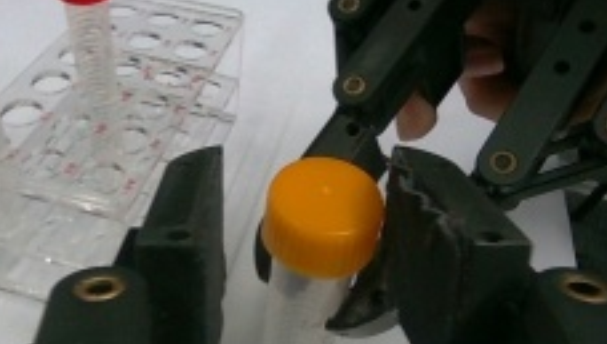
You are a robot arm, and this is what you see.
Report the depth value at pixel (419, 92). Use centimeters. Just the number. -> 15.9
Depth estimate for pixel (413, 65), please. Use centimeters. Just the number. -> 14.5
what is distance of pixel (43, 225) to the camera
Use centimeters. Just the number. -> 22.6
In terms of distance from the camera, does pixel (256, 310) exceed pixel (230, 134)? -> no
